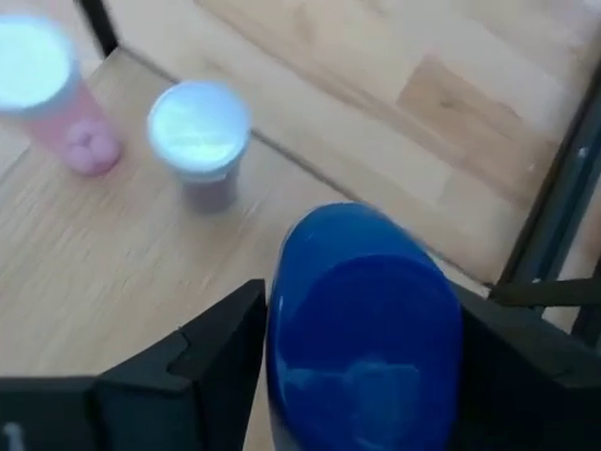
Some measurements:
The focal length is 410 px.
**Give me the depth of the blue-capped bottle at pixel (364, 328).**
2.9 inches

